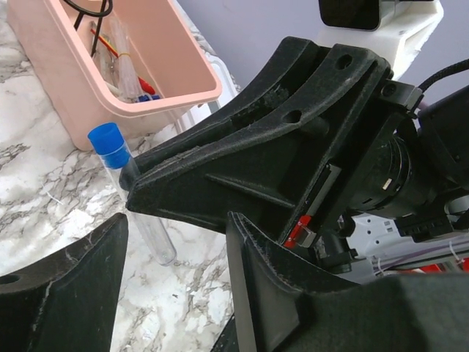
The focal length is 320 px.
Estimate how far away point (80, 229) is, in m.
0.41
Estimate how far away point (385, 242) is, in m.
0.48
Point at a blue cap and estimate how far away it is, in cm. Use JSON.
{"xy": [105, 136], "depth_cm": 12.6}
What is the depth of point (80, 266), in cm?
8.4
